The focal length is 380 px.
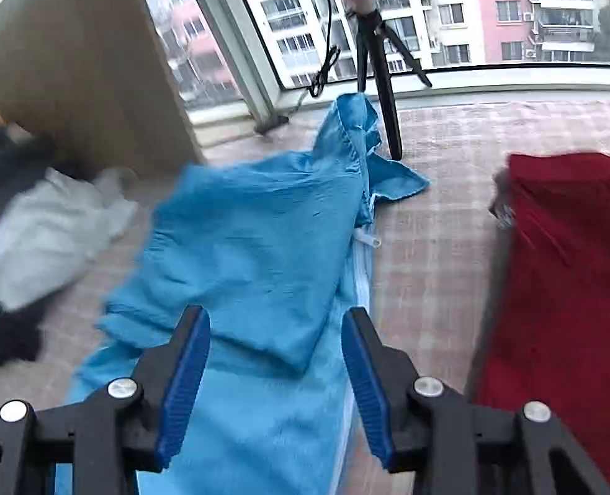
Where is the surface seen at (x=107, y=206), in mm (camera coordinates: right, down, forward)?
(-317, -62, 554)

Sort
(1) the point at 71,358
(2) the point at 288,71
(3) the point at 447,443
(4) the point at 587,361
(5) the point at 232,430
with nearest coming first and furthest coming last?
(3) the point at 447,443 → (4) the point at 587,361 → (5) the point at 232,430 → (1) the point at 71,358 → (2) the point at 288,71

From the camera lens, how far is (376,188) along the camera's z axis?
0.407 meters

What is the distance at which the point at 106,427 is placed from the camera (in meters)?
0.062

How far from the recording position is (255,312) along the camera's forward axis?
35.0 cm

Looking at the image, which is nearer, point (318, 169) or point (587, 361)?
point (587, 361)

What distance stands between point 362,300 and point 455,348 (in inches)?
3.60

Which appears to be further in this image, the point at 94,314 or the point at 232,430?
the point at 94,314

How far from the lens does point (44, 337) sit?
1.449ft

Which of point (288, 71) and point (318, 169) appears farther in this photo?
point (288, 71)

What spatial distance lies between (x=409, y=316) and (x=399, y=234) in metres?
0.091

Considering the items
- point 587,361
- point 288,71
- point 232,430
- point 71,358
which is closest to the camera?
point 587,361

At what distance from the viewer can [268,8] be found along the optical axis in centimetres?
53.6

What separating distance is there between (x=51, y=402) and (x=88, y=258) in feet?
0.767

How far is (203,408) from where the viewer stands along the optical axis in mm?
313

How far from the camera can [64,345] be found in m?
0.419

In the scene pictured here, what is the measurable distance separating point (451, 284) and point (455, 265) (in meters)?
0.021

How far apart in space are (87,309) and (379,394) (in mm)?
478

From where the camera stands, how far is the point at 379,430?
2.99 inches

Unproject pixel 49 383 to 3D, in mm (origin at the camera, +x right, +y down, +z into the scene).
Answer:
(-319, 182, 387)

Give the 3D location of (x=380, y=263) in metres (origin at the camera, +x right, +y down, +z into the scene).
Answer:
(0.071, 0.015, 0.359)

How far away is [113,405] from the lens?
68mm
